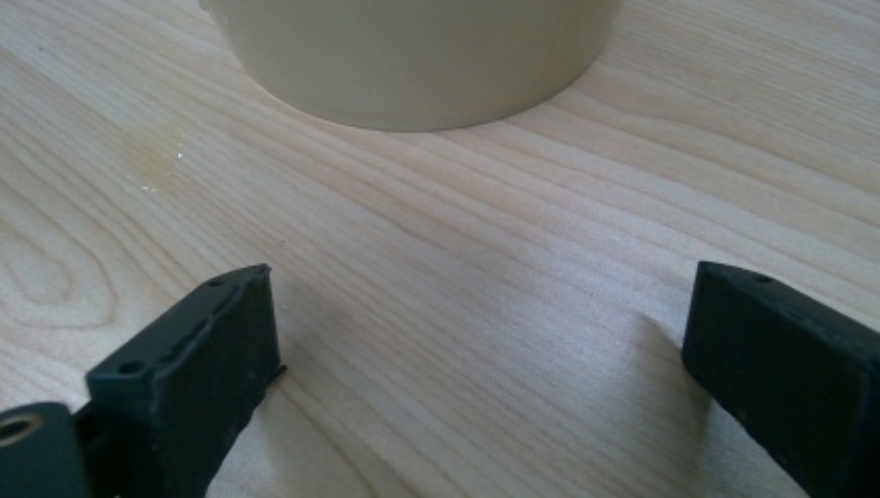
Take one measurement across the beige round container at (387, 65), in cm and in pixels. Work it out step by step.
Physical span ≈ 10.2 cm
Edges: (243, 65), (588, 65)
Span in pixels = 588 − 243 = 345 px
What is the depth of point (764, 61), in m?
0.141
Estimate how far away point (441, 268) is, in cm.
10.9
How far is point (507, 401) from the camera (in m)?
0.094
